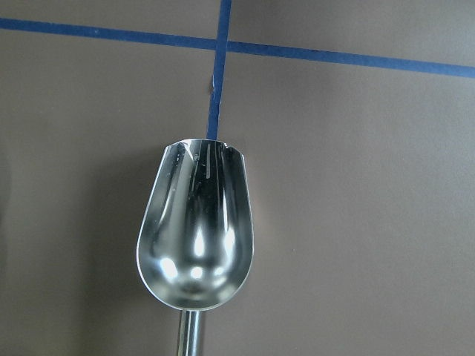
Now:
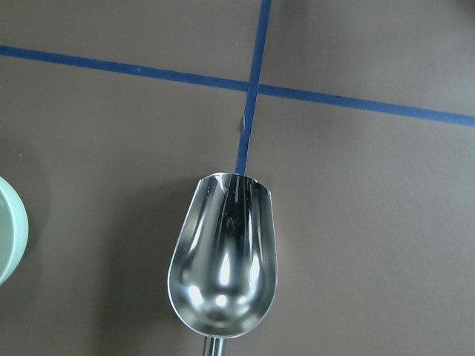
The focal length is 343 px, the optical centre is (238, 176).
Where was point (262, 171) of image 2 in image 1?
[235, 135]
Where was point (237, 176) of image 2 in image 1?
[208, 142]
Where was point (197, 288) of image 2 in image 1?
[171, 261]
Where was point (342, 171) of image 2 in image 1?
[321, 131]
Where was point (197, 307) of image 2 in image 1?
[171, 280]
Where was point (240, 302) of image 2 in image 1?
[216, 273]
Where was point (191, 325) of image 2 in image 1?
[165, 299]
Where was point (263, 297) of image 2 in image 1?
[240, 266]
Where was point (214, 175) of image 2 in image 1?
[182, 142]
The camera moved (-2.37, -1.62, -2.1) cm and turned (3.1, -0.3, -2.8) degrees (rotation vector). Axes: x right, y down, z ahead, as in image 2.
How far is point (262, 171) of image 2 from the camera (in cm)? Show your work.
In image 1: (235, 135)
Lens distortion: small
Corrected for the turn = (235, 135) rotated by (-3.1, 0.3, 2.8) degrees = (238, 154)
Parallax in x = 238 − 262 = -24 px
Pixels from centre = 238 − 238 = 0 px
Depth = (focal length × move right − pixels from centre × move ahead) ÷ parallax = (343 × (-2.37) − 0 × (-2.1)) ÷ (-24) = (-812.91 − 0) ÷ (-24) = -812.91 ÷ (-24) = 33.9 cm
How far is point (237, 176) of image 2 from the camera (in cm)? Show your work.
In image 1: (208, 142)
Lens distortion: small
Corrected for the turn = (208, 142) rotated by (-3.1, 0.3, 2.8) degrees = (211, 159)
Parallax in x = 211 − 237 = -26 px
Pixels from centre = 211 − 238 = -27 px
Depth = (focal length × move right − pixels from centre × move ahead) ÷ parallax = (343 × (-2.37) − (-27) × (-2.1)) ÷ (-26) = (-812.91 − 56.7) ÷ (-26) = -869.61 ÷ (-26) = 33.4 cm
